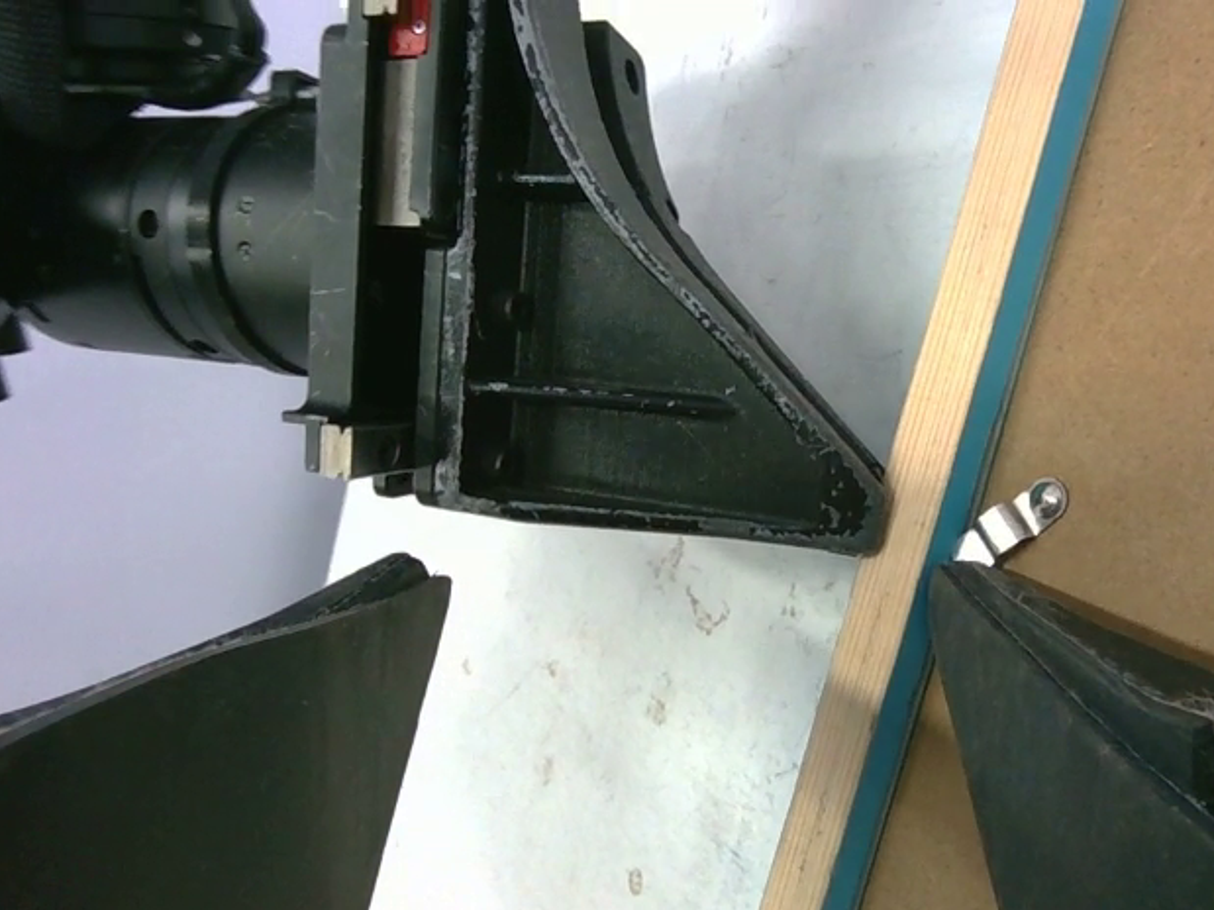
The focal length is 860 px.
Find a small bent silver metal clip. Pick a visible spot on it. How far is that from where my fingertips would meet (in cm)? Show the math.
Where the fingertips would meet: pixel (682, 574), depth ≈ 14.9 cm
Small bent silver metal clip: pixel (1012, 526), depth ≈ 14.0 cm
Forward = object depth - fingertip depth = 14.0 - 14.9 = -0.9 cm
Right of the fingertips ≈ 5.5 cm
Down from the fingertips ≈ -0.9 cm
Straight-line distance = sqrt(forward^2 + right^2 + down^2) = sqrt((-0.9)^2 + 5.5^2 + (-0.9)^2) = 5.6 cm
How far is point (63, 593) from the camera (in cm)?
48.2
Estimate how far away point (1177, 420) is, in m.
0.125
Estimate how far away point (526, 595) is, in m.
0.307
